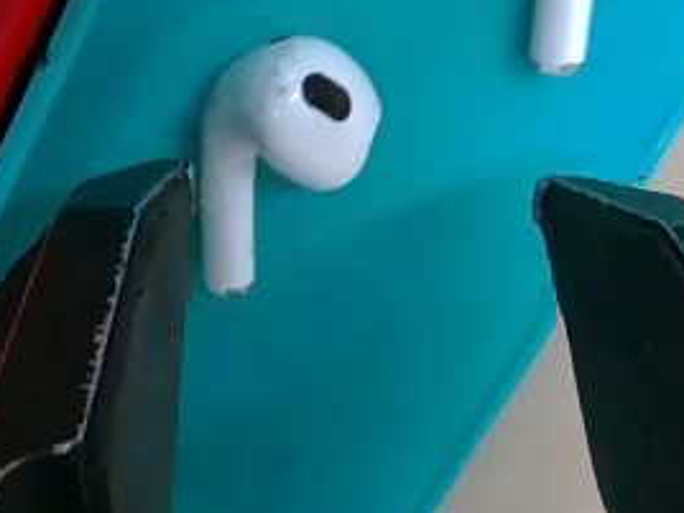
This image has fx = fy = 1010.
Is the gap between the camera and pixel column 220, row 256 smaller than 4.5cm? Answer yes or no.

No.

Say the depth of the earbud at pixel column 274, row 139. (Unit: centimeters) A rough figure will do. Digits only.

10

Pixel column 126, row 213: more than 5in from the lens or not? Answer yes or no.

No.

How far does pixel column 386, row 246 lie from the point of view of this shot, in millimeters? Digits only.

116

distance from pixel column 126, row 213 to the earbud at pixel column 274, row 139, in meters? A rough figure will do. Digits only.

0.02

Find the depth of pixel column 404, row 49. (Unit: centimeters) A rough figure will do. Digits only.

11

